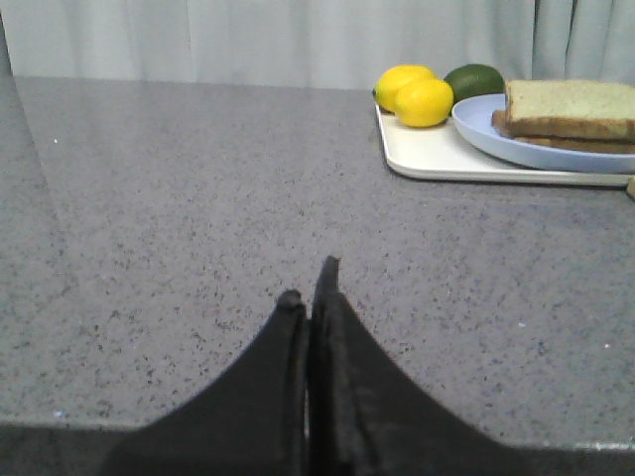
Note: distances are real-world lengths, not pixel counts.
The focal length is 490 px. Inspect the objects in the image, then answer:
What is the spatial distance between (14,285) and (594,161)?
1.508 ft

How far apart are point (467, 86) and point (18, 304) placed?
0.532 metres

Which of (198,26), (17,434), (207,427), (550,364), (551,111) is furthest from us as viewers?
(198,26)

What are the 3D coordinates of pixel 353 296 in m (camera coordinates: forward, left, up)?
(0.298, -0.022, -0.049)

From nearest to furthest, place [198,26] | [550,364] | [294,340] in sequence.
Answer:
[294,340] < [550,364] < [198,26]

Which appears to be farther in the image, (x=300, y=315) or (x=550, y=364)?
(x=550, y=364)

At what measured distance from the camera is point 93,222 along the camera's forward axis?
37.2cm

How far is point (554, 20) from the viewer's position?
0.713 m

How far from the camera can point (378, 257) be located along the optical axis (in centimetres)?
33.8

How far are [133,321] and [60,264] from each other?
8.6cm

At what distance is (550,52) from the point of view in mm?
737

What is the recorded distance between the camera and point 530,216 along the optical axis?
39.8 cm

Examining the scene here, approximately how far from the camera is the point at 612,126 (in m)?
0.459

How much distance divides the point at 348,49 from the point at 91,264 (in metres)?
0.556

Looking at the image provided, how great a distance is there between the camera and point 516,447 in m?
0.210

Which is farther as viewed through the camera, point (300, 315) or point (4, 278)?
point (4, 278)

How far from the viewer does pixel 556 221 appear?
39.2 cm

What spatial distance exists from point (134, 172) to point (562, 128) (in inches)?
16.11

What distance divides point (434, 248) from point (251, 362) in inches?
11.08

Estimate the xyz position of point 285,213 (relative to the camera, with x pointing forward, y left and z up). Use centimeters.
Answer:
(39.3, 2.7, 0.2)

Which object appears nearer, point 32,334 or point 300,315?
point 300,315

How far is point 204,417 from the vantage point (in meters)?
0.066

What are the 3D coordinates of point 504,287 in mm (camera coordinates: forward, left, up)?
(311, -119, -45)
